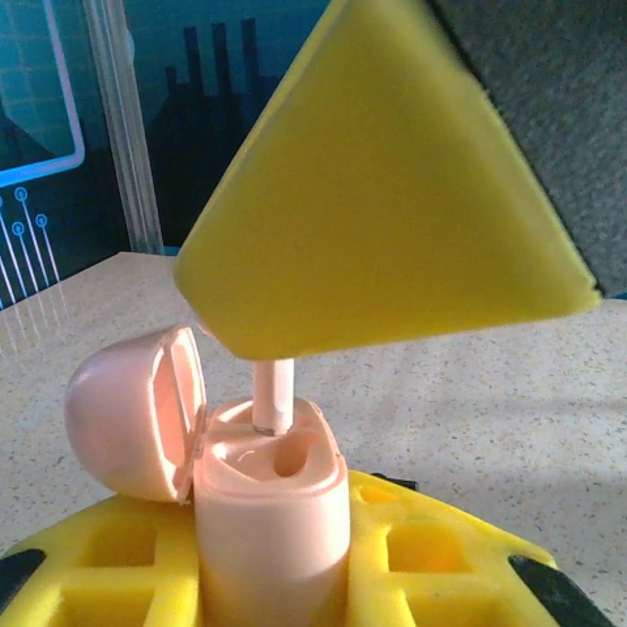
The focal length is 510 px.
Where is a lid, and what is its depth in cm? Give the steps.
Pixel: (135, 401)
Endpoints: (135, 338), (135, 497)
Apparent size = 497 - 338 = 159 px
Real size ≈ 2.0 cm
Distance from the camera = focal length · real size / apparent size = 510 · 2.0 / 159 = 6.4 cm
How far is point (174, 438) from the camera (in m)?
0.07
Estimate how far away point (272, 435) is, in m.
0.07
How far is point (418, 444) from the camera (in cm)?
34.5
